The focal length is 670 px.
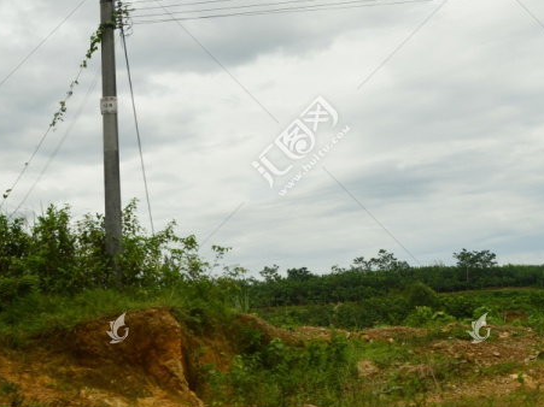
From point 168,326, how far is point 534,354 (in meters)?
5.78

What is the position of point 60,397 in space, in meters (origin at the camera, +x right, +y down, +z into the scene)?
(-2.16, 1.98, 7.17)

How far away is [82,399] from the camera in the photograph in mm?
7280

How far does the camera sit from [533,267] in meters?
29.4

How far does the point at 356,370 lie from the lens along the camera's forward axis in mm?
8925

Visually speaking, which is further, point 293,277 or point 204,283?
point 293,277

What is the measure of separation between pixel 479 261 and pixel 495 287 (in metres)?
1.48

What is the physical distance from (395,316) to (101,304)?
31.7 ft

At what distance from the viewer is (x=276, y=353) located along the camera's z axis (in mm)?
9271

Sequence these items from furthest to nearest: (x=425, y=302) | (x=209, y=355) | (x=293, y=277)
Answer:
(x=293, y=277)
(x=425, y=302)
(x=209, y=355)

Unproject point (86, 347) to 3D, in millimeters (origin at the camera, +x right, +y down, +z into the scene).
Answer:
(-2117, 1635, 7927)

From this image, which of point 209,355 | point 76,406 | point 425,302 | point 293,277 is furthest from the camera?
point 293,277

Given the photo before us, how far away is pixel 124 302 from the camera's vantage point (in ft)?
27.6

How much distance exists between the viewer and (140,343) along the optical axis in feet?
26.5

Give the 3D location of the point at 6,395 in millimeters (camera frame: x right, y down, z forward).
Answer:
(-2592, 1870, 6862)

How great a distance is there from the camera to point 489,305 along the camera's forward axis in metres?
16.4

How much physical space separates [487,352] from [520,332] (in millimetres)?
2656

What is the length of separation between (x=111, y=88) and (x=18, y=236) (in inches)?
94.3

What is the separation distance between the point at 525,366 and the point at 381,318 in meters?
7.00

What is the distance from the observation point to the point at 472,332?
38.4 ft

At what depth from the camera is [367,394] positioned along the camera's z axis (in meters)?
6.69

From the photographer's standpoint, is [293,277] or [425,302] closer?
[425,302]

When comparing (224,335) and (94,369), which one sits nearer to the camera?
(94,369)
